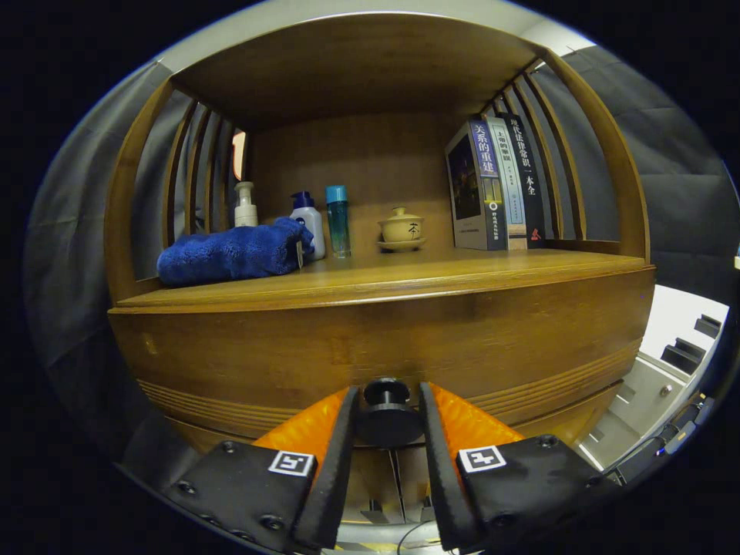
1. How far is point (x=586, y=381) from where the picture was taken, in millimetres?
Around 138mm.
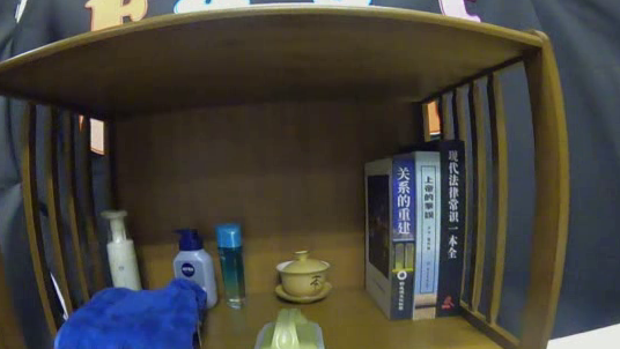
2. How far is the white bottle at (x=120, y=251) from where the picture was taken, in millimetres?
Around 509mm.
